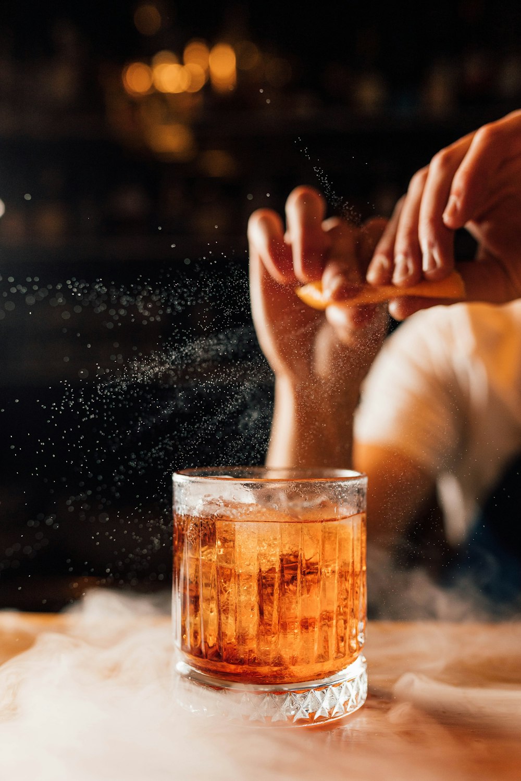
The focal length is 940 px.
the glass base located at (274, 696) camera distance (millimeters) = 372
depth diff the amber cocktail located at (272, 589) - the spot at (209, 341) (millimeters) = -78
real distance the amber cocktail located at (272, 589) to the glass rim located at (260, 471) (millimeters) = 71
